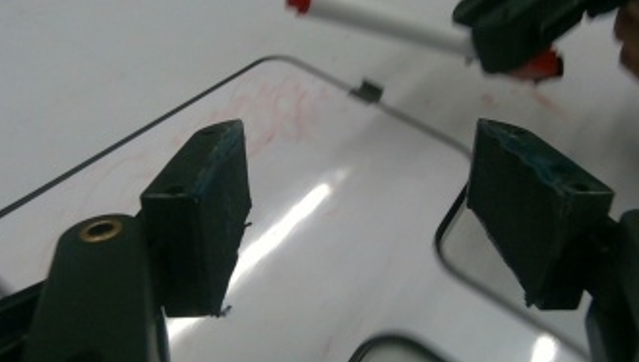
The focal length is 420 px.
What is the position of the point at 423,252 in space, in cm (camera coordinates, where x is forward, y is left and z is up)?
(19.8, -4.9, -3.4)

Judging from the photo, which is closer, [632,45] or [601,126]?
[632,45]

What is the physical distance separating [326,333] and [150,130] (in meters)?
0.14

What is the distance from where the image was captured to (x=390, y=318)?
174 mm

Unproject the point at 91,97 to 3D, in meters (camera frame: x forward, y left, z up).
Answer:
(0.249, 0.132, 0.049)

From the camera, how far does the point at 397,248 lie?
0.20m

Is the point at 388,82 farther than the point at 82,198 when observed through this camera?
Yes

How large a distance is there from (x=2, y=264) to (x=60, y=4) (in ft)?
0.73

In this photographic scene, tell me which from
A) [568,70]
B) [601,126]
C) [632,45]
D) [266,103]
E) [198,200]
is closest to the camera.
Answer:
[198,200]

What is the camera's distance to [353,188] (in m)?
0.22

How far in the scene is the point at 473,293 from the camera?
18.6 centimetres

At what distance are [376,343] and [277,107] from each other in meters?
0.15

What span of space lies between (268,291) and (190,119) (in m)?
0.12

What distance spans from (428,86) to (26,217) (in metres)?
0.25

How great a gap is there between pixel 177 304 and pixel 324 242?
0.12 meters

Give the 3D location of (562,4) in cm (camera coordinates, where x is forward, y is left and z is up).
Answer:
(14.6, -8.7, 6.3)

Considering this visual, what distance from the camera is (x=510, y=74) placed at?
0.16 metres

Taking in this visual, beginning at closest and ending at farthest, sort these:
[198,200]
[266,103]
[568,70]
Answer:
[198,200], [266,103], [568,70]

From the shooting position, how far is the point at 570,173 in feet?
0.24

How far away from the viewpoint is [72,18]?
0.30 m

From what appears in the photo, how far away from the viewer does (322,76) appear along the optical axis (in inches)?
11.40

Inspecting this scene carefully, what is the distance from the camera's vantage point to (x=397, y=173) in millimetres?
231

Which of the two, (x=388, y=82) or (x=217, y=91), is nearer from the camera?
(x=217, y=91)
